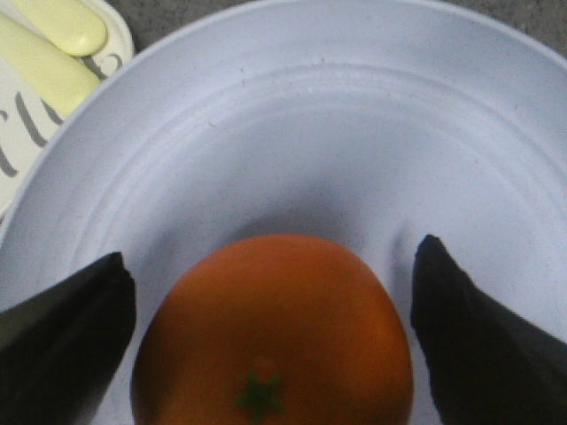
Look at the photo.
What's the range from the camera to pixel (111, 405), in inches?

5.9 in

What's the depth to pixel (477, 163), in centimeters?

15.8 cm

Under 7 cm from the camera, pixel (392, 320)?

No

